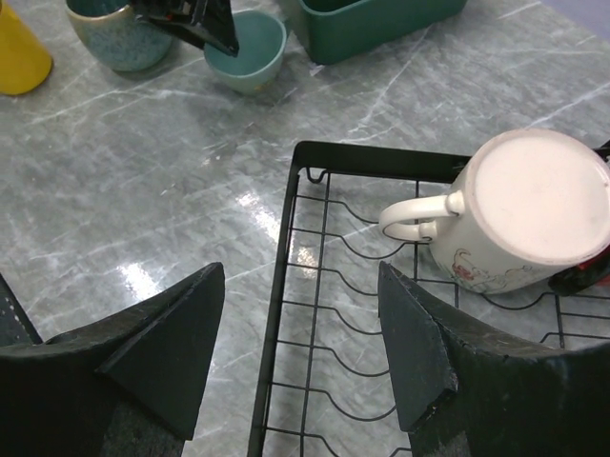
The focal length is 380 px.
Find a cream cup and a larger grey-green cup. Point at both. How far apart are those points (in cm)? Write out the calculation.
Cream cup: at (534, 214), depth ≈ 24.2 cm
Larger grey-green cup: at (119, 32), depth ≈ 40.9 cm
Difference in the image plane ≈ 41.3 cm
Depth difference = 40.9 − 24.2 = 16.7 cm
Total distance = √(difference in the image plane² + depth difference²) = √(41.3² + 16.7²) = 44.5 cm
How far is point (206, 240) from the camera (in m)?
0.393
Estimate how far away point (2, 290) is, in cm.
38.6
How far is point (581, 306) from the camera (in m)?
0.337
